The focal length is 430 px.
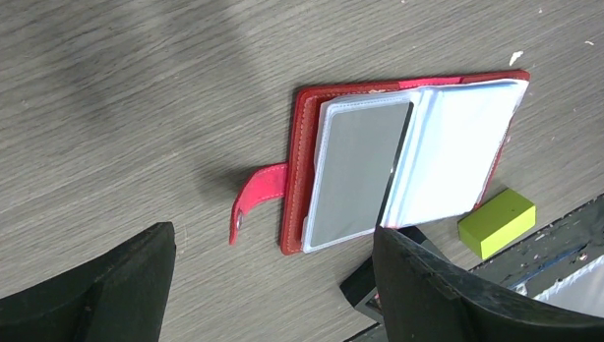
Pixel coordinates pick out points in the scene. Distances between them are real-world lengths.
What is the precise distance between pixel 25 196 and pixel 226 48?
0.347 feet

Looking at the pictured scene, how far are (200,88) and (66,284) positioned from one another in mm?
114

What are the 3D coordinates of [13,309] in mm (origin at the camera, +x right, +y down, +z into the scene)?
(-50, 24, 70)

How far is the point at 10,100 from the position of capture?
0.500 ft

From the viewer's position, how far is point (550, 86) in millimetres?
291

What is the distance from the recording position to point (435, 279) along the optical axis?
0.094 m

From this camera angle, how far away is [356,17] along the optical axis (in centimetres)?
20.0

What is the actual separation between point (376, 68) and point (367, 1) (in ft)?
0.113

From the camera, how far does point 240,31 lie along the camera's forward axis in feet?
0.586

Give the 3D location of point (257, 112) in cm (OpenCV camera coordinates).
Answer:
(-2.2, -2.8, 20.2)

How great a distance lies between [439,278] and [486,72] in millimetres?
198

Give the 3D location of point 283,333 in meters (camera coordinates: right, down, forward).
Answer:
(-0.014, 0.118, 0.305)

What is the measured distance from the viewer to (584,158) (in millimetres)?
364

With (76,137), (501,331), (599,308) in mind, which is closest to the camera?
(501,331)

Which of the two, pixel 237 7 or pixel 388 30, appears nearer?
pixel 237 7

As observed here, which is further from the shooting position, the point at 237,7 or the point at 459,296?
the point at 237,7

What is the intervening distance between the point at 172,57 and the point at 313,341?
0.246 meters

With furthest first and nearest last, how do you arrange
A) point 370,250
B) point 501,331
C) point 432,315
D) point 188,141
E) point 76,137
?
point 370,250 > point 188,141 > point 76,137 > point 432,315 > point 501,331

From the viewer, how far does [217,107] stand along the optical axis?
19.2cm

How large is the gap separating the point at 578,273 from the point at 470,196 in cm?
28.3

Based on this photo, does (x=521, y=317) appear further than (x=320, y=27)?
No

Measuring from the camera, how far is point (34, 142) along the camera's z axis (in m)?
0.163

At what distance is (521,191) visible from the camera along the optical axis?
0.346 metres
